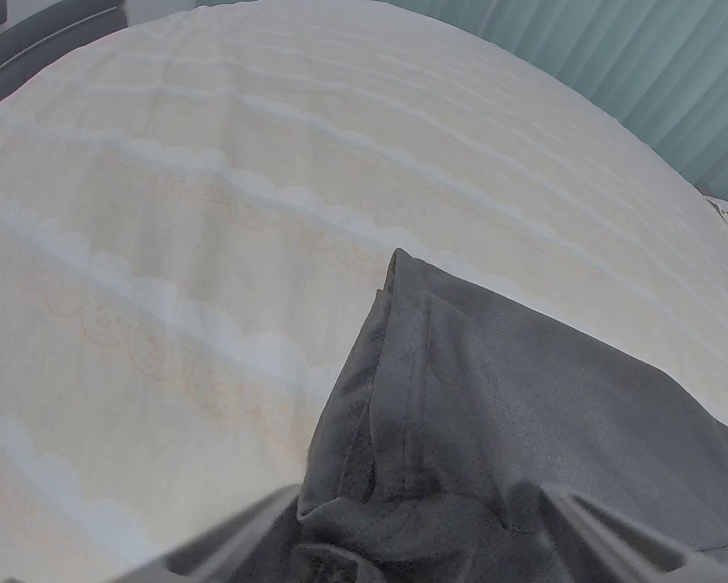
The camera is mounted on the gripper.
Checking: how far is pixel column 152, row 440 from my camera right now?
It's 7.9 centimeters away.
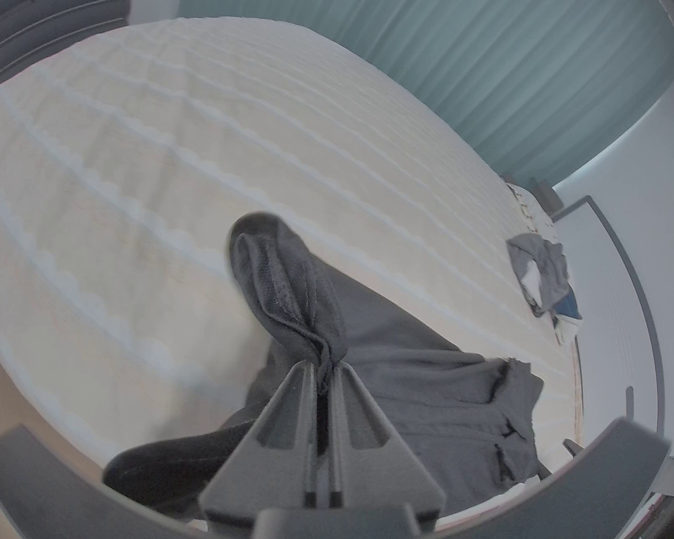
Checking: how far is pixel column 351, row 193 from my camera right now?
It's 26.0 centimeters away.
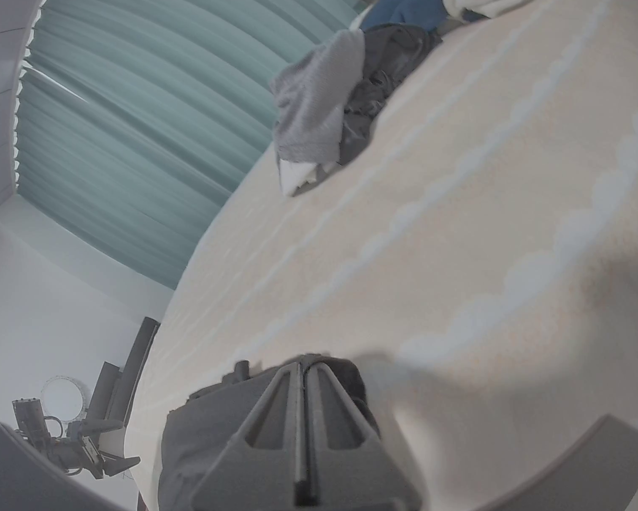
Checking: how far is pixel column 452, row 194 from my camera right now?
It's 11.6 centimeters away.
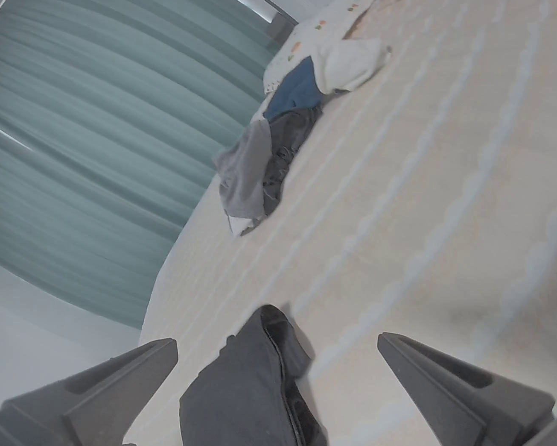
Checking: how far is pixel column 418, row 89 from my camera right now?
It's 24.3 centimeters away.
